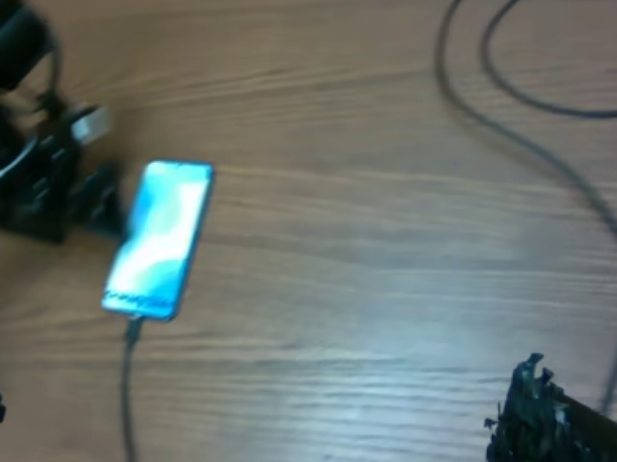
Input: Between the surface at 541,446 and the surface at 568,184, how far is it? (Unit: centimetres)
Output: 42.1 cm
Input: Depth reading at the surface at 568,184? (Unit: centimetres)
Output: 46.2 cm
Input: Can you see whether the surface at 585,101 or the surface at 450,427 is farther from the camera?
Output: the surface at 585,101
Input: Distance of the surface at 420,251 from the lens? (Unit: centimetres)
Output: 46.0 cm
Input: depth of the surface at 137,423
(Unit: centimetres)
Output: 44.1 cm
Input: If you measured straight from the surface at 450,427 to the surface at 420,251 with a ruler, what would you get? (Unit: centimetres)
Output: 13.8 cm
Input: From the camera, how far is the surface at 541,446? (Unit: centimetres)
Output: 8.8 cm
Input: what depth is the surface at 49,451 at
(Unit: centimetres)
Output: 44.3 cm
